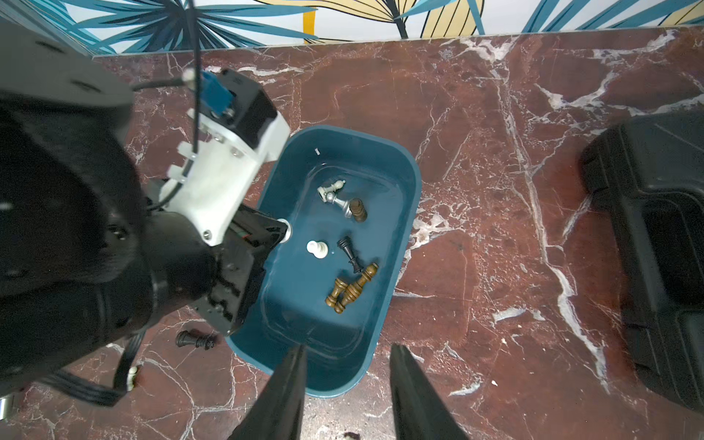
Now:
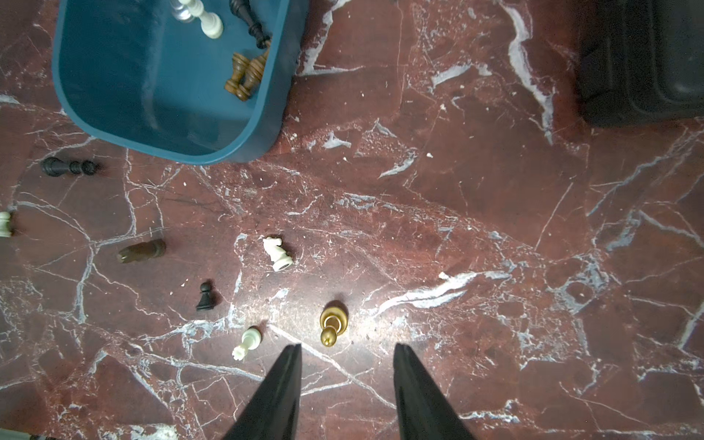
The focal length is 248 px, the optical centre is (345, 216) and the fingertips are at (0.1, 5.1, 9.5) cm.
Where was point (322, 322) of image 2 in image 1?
out of view
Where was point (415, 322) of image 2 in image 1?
out of view
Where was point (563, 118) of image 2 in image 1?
[616, 370]
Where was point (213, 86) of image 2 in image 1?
[313, 296]
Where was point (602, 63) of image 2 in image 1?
[647, 345]
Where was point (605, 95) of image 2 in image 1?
[654, 373]
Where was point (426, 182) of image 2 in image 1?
[493, 408]
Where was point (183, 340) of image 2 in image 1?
out of view
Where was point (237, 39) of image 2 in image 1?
[335, 261]
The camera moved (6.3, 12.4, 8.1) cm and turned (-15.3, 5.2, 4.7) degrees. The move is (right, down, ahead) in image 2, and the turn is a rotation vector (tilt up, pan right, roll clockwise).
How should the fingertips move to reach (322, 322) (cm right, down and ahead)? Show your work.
Same point in image 1: out of view, so can't triangulate
Depth ≈ 22.3 cm
Right of the camera ≈ -2.0 cm
Down from the camera ≈ 8.9 cm
Offset = (right, down, depth) - fingertips = (-2.0, 8.9, 22.3) - (0.1, 5.1, 9.5) = (-2.1, 3.8, 12.8) cm
Between the fingers? no
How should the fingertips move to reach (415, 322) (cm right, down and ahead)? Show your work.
Same point in image 1: out of view, so can't triangulate
Depth ≈ 22.6 cm
Right of the camera ≈ 6.4 cm
Down from the camera ≈ 9.0 cm
Offset = (right, down, depth) - fingertips = (6.4, 9.0, 22.6) - (0.1, 5.1, 9.5) = (6.3, 3.9, 13.1) cm
Between the fingers? no
